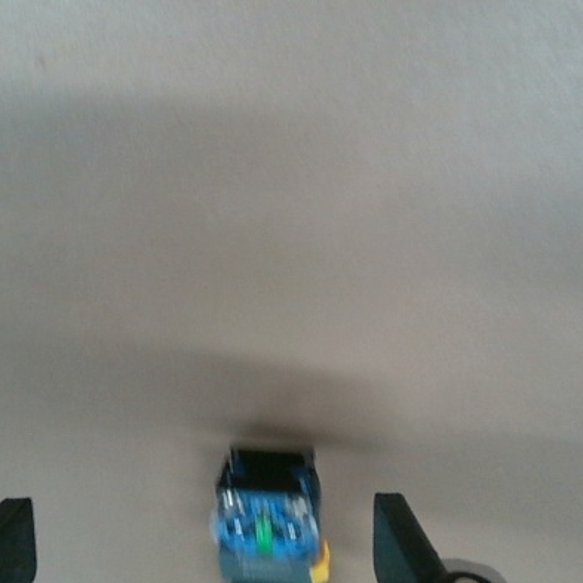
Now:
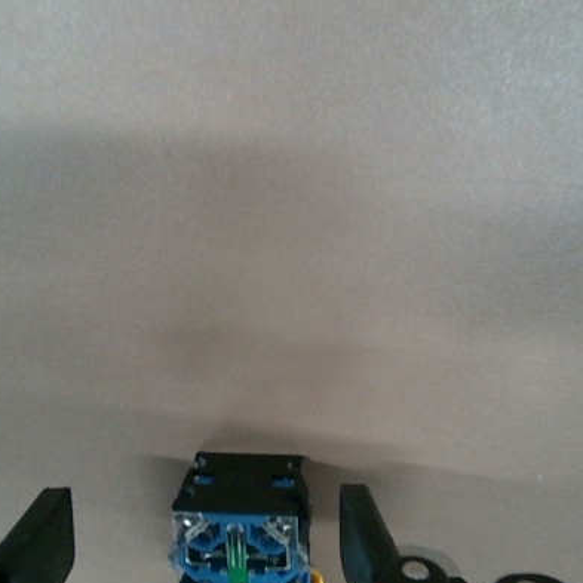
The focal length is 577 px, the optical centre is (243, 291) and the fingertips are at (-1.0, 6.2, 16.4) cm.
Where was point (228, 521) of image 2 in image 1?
[257, 501]
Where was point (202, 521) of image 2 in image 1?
[237, 501]
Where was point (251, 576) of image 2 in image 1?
[274, 545]
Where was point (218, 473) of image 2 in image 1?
[249, 464]
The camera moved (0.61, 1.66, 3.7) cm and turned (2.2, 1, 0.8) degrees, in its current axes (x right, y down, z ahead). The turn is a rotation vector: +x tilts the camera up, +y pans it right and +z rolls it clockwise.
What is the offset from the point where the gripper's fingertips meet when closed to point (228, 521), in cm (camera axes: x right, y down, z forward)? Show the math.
In image 1: (257, 501)
Lens distortion: small
Without the rotation = (257, 501) rotated by (-2.2, -1, -0.8) degrees = (250, 526)
Disparity in x = 250 - 228 = 22 px
Pixels from centre = 250 - 243 = 7 px
Depth = (focal length · move right - pixels from centre · move ahead) / disparity = (577 · 0.61 - 7 · 3.7) / 22 = (351.97 - 25.9) / 22 = 326.07 / 22 = 14.8 cm
Right of the camera = (x - centre x) · depth / focal length = (228 - 243) · 14.8 / 577 = -0.4 cm
Down from the camera = (y - centre y) · depth / focal length = (521 - 291) · 14.8 / 577 = 5.9 cm
From the fingertips = (right, down, depth) - fingertips = (-0.4, 5.9, 14.8) - (-1.0, 6.2, 16.4) = (0.6, -0.3, -1.6) cm
Between the fingers? yes
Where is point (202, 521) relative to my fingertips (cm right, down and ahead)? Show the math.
In image 1: (237, 501)
Lens distortion: small
Without the rotation = (237, 501) rotated by (-2.2, -1, -0.8) degrees = (230, 527)
Disparity in x = 230 - 202 = 28 px
Pixels from centre = 230 - 243 = -13 px
Depth = (focal length · move right - pixels from centre · move ahead) / disparity = (577 · 0.61 - (-13) · 3.7) / 28 = (351.97 - (-48.1)) / 28 = 400.07 / 28 = 14.3 cm
Right of the camera = (x - centre x) · depth / focal length = (202 - 243) · 14.3 / 577 = -1.0 cm
Down from the camera = (y - centre y) · depth / focal length = (521 - 291) · 14.3 / 577 = 5.7 cm
From the fingertips = (right, down, depth) - fingertips = (-1.0, 5.7, 14.3) - (-1.0, 6.2, 16.4) = (0.0, -0.5, -2.1) cm
Between the fingers? yes
